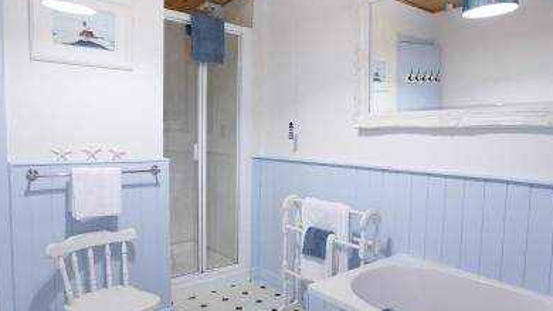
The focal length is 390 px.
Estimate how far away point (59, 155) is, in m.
2.10
